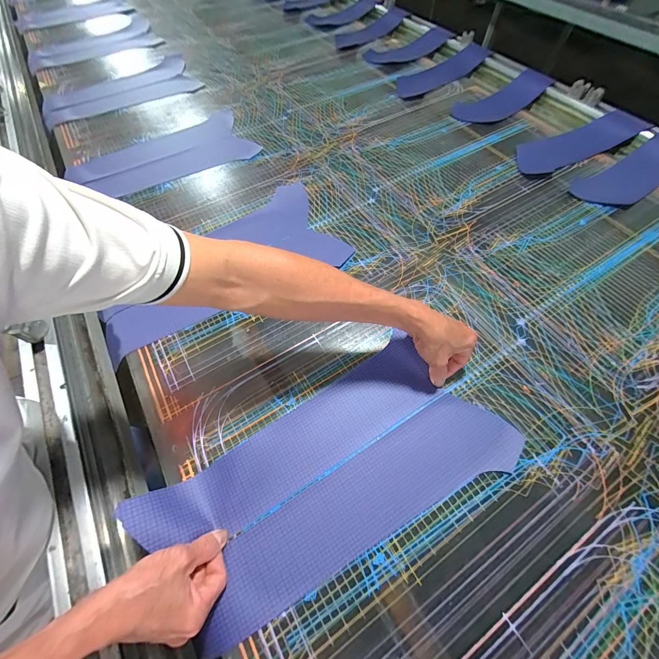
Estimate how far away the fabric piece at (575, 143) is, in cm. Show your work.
Opposite edges: (517, 169), (647, 123)
Physical span ≈ 31.3 cm
Apparent span = √((647 − 517)² + (169 − 123)²) = 138 px
Focal length ≈ 290 px
Distance from the camera = focal length × physical span / apparent span = 290 × 31.3 / 138 = 65.8 cm
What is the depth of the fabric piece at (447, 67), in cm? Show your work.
Opposite edges: (397, 93), (488, 50)
Physical span ≈ 30.2 cm
Apparent span = √((488 − 397)² + (93 − 50)²) = 101 px
Distance from the camera = focal length × physical span / apparent span = 290 × 30.2 / 101 = 86.7 cm
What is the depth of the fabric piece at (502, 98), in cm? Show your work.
Opposite edges: (460, 121), (549, 78)
Physical span ≈ 26.2 cm
Apparent span = √((549 − 460)² + (121 − 78)²) = 99 px
Distance from the camera = focal length × physical span / apparent span = 290 × 26.2 / 99 = 76.7 cm
